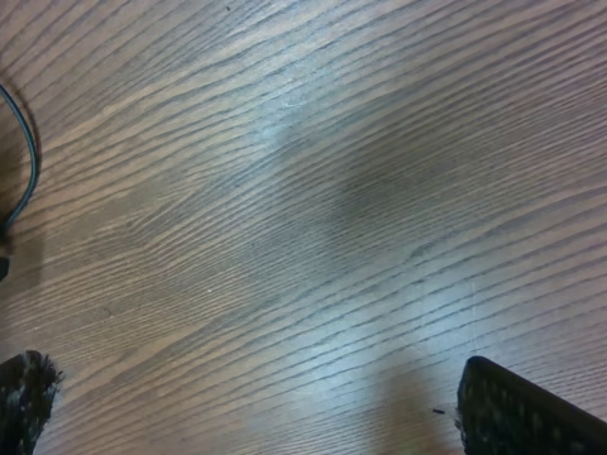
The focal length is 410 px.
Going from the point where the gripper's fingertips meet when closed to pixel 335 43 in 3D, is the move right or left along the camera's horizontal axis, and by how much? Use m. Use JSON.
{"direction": "right", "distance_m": 0.028}

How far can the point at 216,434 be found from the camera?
0.332 metres

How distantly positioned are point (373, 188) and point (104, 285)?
0.681 feet

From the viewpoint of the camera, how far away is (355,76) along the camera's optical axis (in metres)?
0.237

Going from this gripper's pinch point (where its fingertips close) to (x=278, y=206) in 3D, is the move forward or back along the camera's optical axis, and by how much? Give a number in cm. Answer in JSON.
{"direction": "forward", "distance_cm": 17.1}

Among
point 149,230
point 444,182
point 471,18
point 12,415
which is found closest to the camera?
point 12,415

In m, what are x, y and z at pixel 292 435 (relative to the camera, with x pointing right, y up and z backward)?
(-0.009, -0.165, -0.325)

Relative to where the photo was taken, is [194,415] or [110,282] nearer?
[110,282]

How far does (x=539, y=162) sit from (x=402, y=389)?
0.574 ft

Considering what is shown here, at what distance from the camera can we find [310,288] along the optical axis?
0.926ft

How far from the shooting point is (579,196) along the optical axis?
249mm

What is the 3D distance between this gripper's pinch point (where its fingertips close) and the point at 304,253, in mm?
181

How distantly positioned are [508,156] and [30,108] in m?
0.302

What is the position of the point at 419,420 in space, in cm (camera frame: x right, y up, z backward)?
(8.4, -14.1, -30.9)

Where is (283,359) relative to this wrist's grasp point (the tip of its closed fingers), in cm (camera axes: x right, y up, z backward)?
(-0.5, -6.3, -20.8)

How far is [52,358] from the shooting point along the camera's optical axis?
12.73 inches

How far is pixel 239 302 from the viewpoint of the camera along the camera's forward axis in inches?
11.44

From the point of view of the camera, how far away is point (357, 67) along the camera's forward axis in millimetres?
235

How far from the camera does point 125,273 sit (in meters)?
0.291

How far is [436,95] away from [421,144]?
0.028 meters

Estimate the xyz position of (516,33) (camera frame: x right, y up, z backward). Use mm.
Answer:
(111, 102, -225)

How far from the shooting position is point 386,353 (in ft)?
0.962

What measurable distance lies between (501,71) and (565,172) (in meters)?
0.069

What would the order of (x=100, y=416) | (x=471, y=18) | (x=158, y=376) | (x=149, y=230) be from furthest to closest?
(x=100, y=416) → (x=158, y=376) → (x=149, y=230) → (x=471, y=18)

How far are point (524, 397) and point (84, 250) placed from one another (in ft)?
0.954

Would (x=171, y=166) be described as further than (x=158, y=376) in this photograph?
No

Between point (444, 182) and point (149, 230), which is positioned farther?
point (149, 230)
